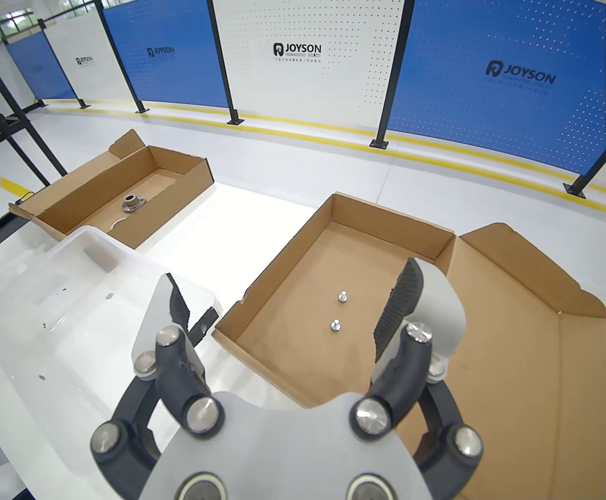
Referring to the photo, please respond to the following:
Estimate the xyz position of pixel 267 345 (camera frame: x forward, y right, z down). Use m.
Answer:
(0.318, -0.041, 0.131)

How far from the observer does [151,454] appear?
0.206 ft

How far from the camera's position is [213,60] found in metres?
1.856

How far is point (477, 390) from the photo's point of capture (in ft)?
0.776

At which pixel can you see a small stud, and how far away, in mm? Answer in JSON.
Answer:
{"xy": [341, 296], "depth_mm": 356}

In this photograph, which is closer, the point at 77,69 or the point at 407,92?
the point at 407,92

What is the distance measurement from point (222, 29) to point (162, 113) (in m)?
1.253

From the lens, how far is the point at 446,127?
1.626 metres

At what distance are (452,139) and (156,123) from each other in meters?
2.942

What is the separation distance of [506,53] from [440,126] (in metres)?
0.549

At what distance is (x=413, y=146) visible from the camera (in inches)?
74.42

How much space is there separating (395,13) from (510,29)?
2.179ft

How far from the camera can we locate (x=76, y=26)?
1975 mm

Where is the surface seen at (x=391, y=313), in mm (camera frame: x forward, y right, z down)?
(94, 39, 26)

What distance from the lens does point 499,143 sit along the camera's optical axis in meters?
1.544

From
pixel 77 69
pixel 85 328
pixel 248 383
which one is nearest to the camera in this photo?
pixel 248 383

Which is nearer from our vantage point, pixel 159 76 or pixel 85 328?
pixel 85 328

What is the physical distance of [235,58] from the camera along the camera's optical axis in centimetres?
181.1
